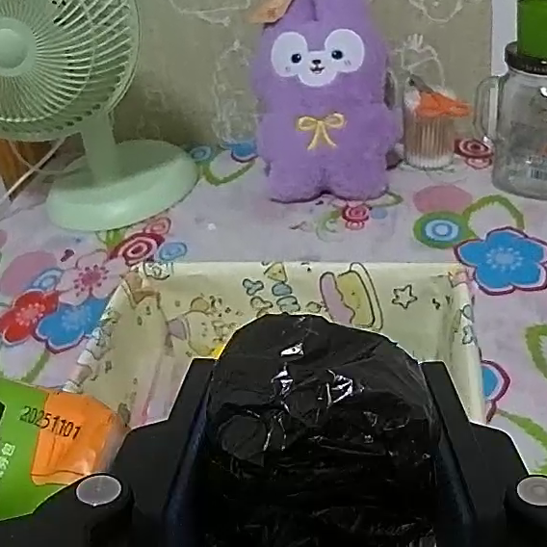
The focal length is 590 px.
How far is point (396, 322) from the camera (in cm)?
33.8
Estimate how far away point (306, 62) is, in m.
0.56
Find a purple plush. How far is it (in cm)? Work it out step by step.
Pixel: (329, 131)
Opposite edges: (256, 97), (385, 88)
Span in the image = √((385 - 256)² + (97 - 88)²) = 129 px
True span ≈ 12.7 cm
Distance from the camera = focal length × true span / span in the image = 590 × 12.7 / 129 = 58.1 cm
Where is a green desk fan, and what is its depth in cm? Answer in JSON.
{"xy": [24, 18], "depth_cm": 40.8}
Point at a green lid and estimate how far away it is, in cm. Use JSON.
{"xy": [543, 22], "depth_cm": 46.9}
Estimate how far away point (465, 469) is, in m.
0.08
